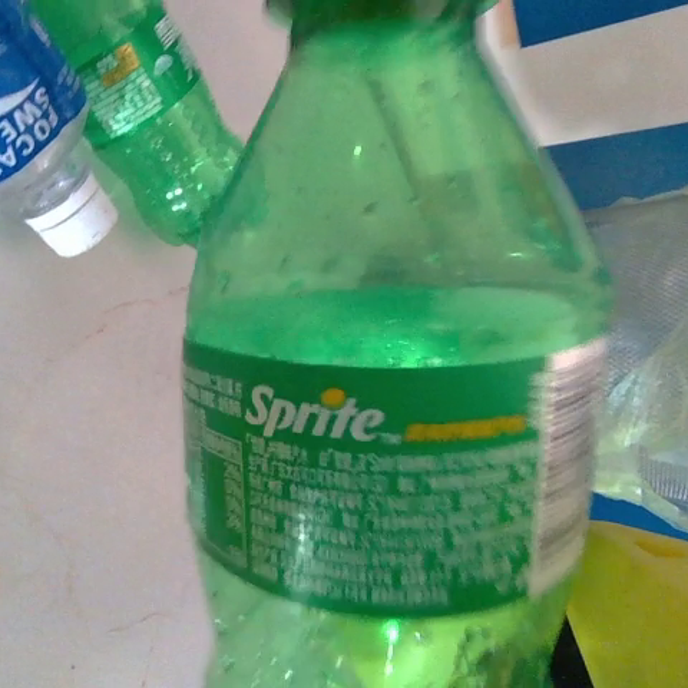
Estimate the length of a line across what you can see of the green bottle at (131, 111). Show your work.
True size ≈ 5.4 cm
Endpoints: (88, 135), (200, 74)
Size in the image = √((200 − 88)² + (135 − 74)²) = 128 px
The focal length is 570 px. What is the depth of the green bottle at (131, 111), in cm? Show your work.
Distance = focal length × true size / size in the image = 570 × 5.4 / 128 = 24.0 cm
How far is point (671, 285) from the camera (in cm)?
37.0
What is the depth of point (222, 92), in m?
0.349
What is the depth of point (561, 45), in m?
0.493
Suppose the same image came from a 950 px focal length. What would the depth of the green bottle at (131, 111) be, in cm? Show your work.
Distance = focal length × true size / size in the image = 950 × 5.4 / 128 = 40.1 cm
